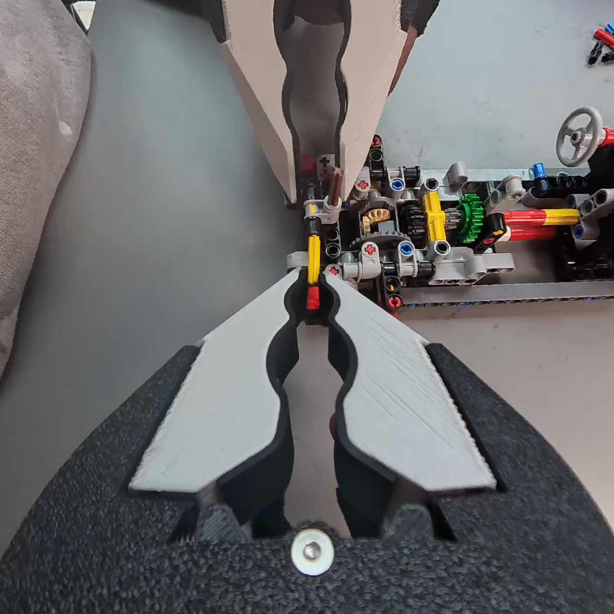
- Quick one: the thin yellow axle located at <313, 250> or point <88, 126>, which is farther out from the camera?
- Point <88, 126>.
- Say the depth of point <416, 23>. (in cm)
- 15.7 centimeters.
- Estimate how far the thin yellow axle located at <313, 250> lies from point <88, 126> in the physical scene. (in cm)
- 15.7 centimeters.
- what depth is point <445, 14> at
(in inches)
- 9.6 inches.
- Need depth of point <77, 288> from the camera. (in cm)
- 18.2 centimeters.
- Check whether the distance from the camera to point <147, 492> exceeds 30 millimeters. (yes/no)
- Yes.
